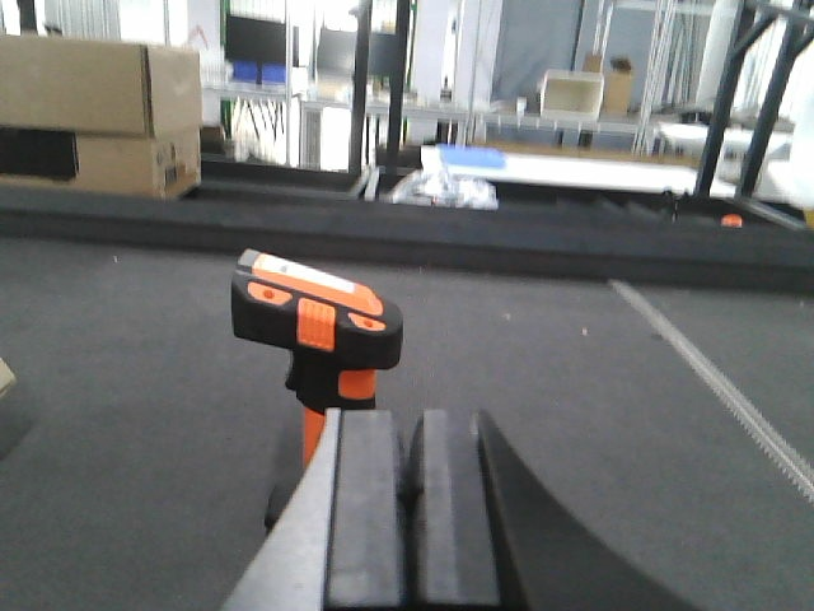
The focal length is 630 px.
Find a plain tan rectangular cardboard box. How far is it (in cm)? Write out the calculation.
Location: (60, 83)
Opposite edges: (97, 132), (103, 41)
Size in pixels = √((103 - 97)² + (132 - 41)²) = 91 px
Real size ≈ 12.9 cm
Depth = focal length · real size / size in pixels = 630 · 12.9 / 91 = 89.3 cm
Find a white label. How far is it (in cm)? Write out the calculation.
Location: (272, 264)
Opposite edges: (258, 260), (354, 287)
Size in pixels = √((354 - 258)² + (287 - 260)²) = 100 px
Real size ≈ 5.8 cm
Depth = focal length · real size / size in pixels = 630 · 5.8 / 100 = 36.5 cm
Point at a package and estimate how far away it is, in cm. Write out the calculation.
Location: (60, 159)
Opposite edges: (100, 136), (100, 192)
Size in pixels = 192 - 136 = 56 px
Real size ≈ 8.4 cm
Depth = focal length · real size / size in pixels = 630 · 8.4 / 56 = 94.5 cm
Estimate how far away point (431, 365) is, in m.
0.663
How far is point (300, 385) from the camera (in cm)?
38.2
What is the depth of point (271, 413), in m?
0.558
